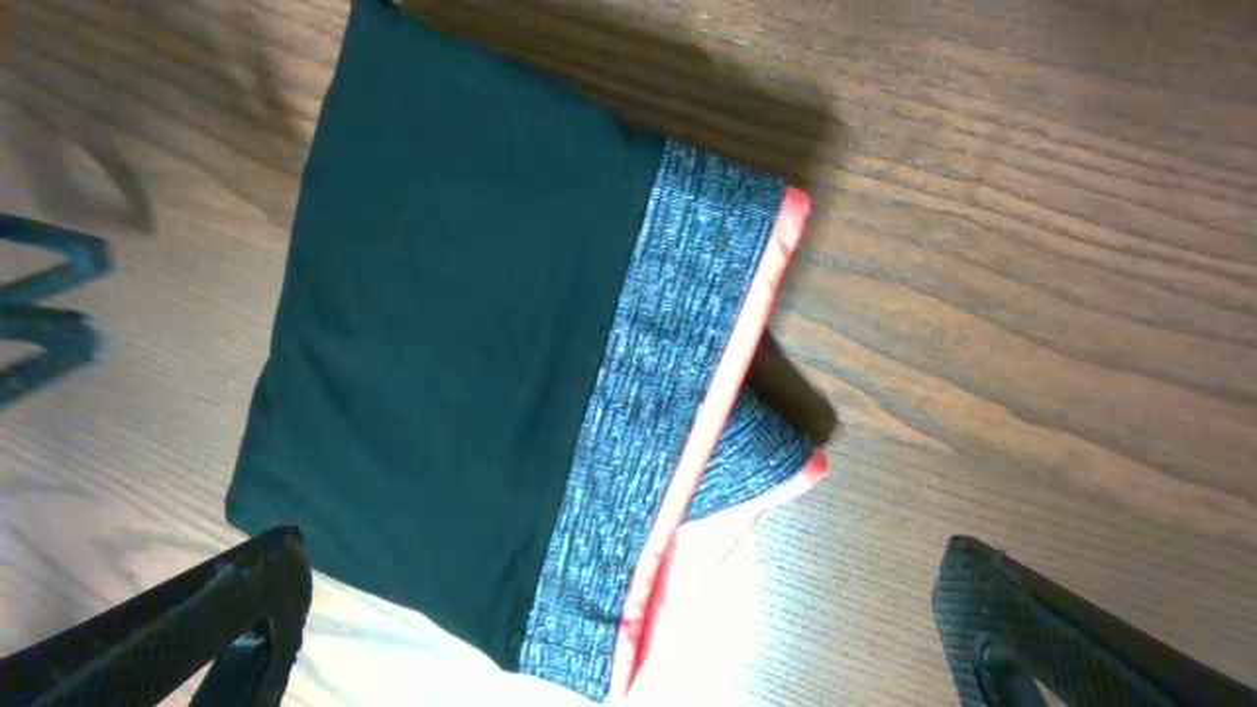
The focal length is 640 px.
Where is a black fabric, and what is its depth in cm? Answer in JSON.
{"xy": [478, 179], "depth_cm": 20.4}
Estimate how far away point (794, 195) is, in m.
0.18
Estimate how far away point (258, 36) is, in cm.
24.9
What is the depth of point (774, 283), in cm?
18.7
